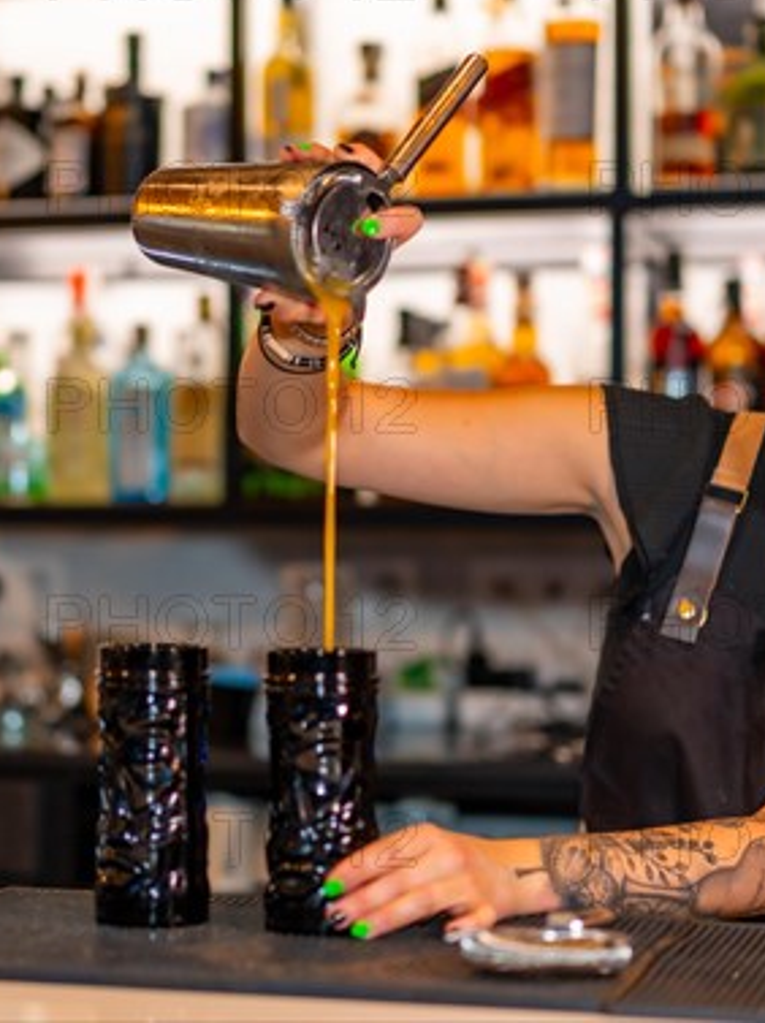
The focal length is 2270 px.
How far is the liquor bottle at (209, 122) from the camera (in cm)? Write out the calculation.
Edges: (209, 70), (209, 162)
Actual size ≈ 14.5 cm
Size in pixels = 162 - 70 = 92 px
Depth = focal length × actual size / size in pixels = 2270 × 14.5 / 92 = 357.8 cm
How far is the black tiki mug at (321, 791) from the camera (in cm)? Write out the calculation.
Edges: (321, 648), (321, 934)
Actual size ≈ 18.7 cm
Size in pixels = 934 - 648 = 286 px
Depth = focal length × actual size / size in pixels = 2270 × 18.7 / 286 = 148.4 cm
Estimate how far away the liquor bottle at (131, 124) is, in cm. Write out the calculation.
Edges: (131, 32), (125, 196)
Actual size ≈ 26.0 cm
Size in pixels = √((131 - 125)² + (196 - 32)²) = 164 px
Depth = focal length × actual size / size in pixels = 2270 × 26.0 / 164 = 359.9 cm
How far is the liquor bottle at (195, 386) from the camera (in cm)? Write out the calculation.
Edges: (200, 292), (199, 505)
Actual size ≈ 33.5 cm
Size in pixels = √((200 - 199)² + (505 - 292)²) = 213 px
Depth = focal length × actual size / size in pixels = 2270 × 33.5 / 213 = 357.0 cm
